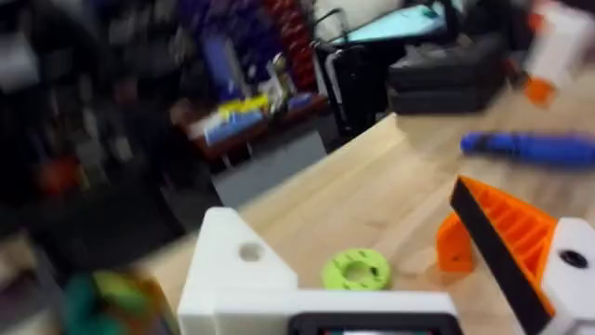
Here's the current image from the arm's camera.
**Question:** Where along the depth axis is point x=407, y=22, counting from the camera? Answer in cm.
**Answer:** It's roughly 247 centimeters from the lens.

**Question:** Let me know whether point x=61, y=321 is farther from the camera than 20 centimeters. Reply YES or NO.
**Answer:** YES.

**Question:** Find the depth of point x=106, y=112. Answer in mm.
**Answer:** The camera is 2381 millimeters from point x=106, y=112.

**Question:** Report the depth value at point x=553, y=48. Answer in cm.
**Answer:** Approximately 33 centimeters.

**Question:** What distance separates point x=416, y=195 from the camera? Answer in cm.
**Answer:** Somewhere near 59 centimeters.

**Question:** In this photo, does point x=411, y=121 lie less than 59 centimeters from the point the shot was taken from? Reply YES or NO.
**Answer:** NO.

